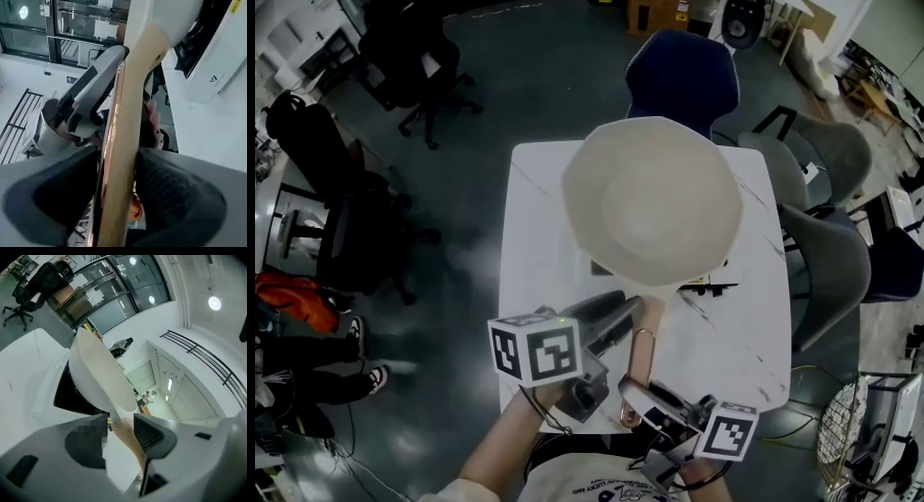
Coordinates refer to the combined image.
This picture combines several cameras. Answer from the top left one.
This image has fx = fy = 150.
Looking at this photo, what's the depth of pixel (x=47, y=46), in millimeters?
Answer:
3495 mm
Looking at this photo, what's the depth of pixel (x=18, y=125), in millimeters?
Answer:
3982 mm
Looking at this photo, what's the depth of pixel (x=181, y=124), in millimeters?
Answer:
427 mm
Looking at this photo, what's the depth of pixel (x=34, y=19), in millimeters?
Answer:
2782 mm
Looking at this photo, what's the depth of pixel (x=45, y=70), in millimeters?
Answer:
3794 mm
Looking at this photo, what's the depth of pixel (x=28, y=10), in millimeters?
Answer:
2559 mm
